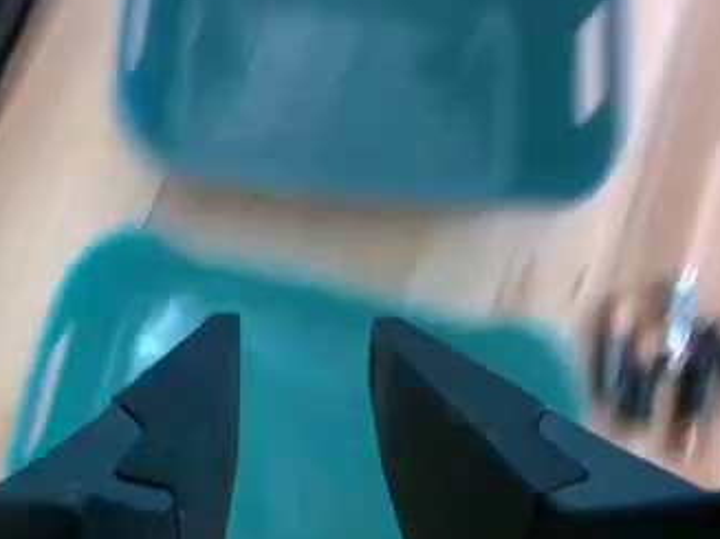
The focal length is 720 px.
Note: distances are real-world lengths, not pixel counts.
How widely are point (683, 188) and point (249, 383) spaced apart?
244mm

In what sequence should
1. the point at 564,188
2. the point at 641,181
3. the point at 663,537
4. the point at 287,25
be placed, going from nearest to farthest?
the point at 663,537
the point at 564,188
the point at 287,25
the point at 641,181

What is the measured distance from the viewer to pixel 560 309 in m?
0.374

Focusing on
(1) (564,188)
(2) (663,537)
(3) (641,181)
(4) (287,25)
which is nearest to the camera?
(2) (663,537)

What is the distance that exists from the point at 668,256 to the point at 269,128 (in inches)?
8.34

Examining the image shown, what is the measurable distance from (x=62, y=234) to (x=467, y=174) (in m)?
0.202

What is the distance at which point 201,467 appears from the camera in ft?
0.238

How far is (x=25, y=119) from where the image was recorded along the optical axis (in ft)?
1.075

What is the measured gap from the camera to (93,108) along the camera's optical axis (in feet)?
1.100

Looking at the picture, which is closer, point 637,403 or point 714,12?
point 637,403

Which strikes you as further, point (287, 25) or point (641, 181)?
point (641, 181)

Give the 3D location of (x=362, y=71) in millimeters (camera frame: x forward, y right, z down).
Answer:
(363, 0, -101)

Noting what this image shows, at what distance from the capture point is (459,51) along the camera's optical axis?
0.375 metres

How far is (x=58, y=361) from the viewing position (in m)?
0.285

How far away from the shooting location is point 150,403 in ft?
0.238

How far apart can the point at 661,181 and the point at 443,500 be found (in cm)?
35.0

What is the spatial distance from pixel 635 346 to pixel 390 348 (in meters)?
0.305

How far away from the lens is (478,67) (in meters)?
0.376

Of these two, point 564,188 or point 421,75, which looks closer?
point 564,188

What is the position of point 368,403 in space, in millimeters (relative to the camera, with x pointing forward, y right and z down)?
(348, 2, 63)

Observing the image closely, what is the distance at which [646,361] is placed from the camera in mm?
371

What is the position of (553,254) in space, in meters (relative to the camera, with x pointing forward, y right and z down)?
(0.376, 0.094, -0.008)

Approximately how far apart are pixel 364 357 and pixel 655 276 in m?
0.155
